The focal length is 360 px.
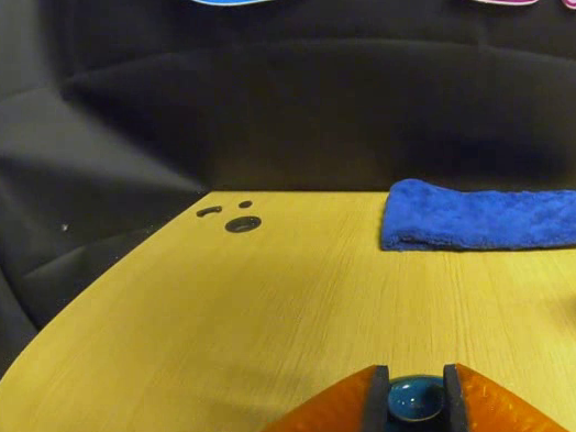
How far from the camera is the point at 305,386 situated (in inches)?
9.62

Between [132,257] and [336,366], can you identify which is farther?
[132,257]

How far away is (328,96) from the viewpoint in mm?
499

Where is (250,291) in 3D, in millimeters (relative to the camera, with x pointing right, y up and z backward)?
(-46, -93, -387)

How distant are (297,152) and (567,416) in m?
0.541

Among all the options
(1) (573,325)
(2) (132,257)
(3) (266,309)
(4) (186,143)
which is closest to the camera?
(1) (573,325)

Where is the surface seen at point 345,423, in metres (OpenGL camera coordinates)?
(0.012, -0.075, -0.096)

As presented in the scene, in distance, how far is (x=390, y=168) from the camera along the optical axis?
1.809ft

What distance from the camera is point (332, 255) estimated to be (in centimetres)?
44.4

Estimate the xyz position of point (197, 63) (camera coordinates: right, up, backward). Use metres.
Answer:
(-0.163, 0.261, -0.505)

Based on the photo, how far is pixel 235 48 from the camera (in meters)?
0.477

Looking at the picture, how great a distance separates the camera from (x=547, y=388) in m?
0.178

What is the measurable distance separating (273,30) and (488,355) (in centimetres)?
51.2

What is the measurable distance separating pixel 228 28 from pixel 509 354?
0.566m

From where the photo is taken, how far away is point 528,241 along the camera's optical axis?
370 millimetres

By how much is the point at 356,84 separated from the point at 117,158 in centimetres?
47.6

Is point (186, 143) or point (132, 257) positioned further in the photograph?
point (186, 143)

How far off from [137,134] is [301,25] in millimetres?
369

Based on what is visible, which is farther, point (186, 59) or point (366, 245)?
point (186, 59)

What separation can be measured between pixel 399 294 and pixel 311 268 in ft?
0.381

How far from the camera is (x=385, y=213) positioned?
49.7 centimetres

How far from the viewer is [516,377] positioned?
199 millimetres

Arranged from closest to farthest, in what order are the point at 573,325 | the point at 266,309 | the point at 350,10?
the point at 573,325
the point at 266,309
the point at 350,10
